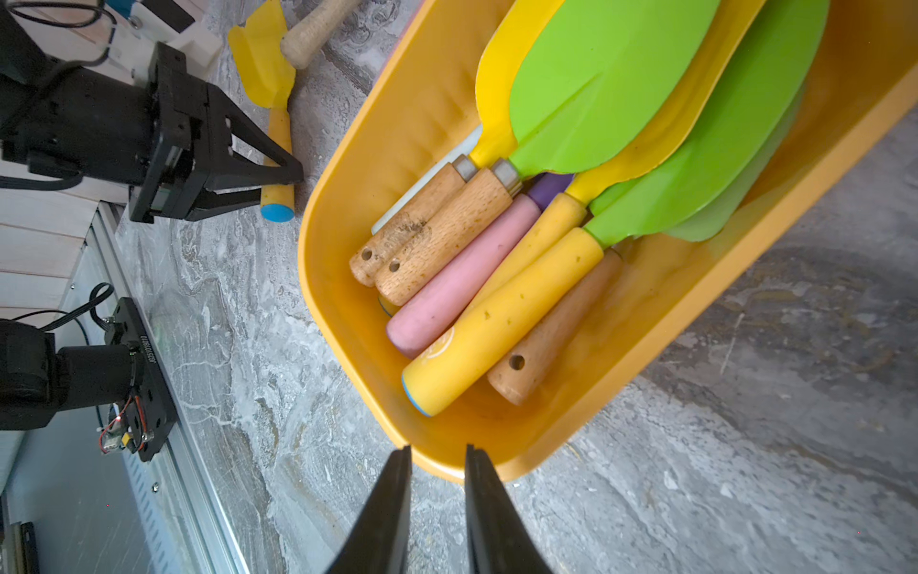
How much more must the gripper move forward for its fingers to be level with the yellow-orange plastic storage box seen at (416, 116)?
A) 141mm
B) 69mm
A)

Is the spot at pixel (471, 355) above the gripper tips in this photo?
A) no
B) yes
B)

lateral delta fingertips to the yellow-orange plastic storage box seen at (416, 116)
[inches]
Left by 0.6in.

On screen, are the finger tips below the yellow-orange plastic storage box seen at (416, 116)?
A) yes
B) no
A)

